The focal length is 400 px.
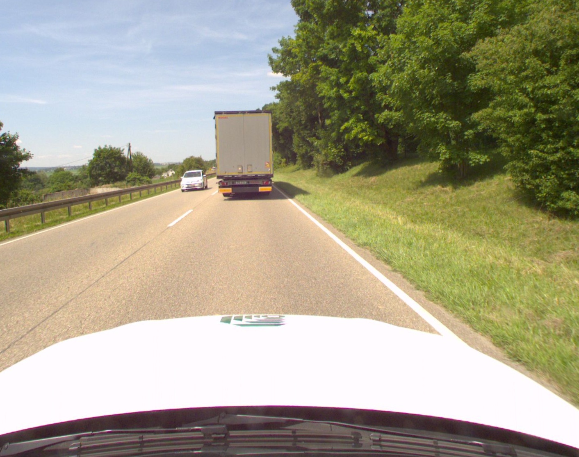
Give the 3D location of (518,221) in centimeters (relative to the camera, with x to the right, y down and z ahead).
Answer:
(530, -23, 1008)

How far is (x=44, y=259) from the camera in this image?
6.94m

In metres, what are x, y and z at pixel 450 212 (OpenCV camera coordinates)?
(4.64, -0.53, 12.34)

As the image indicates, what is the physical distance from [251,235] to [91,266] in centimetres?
350

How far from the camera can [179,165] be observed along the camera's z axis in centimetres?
6861

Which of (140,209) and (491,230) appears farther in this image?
(140,209)

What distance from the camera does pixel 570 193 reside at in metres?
9.47

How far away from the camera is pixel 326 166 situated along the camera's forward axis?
1413 inches

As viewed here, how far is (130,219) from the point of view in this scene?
12525mm

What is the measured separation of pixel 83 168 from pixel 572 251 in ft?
256

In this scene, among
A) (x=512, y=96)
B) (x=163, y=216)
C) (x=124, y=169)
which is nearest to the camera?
(x=512, y=96)

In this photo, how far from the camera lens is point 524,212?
1091 centimetres

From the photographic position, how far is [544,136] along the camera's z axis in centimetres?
932

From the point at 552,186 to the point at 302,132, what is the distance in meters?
41.9

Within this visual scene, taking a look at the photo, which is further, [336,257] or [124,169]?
[124,169]

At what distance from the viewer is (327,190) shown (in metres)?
22.2

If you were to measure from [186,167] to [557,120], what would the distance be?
63.3 m

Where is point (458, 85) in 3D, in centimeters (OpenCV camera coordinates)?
(636, -539, 1523)

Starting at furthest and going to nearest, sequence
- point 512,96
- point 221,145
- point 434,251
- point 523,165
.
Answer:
point 221,145 > point 523,165 > point 512,96 > point 434,251

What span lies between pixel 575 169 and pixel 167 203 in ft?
48.9

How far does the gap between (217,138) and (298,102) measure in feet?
91.8

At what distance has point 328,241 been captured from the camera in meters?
8.12

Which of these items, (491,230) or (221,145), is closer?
(491,230)
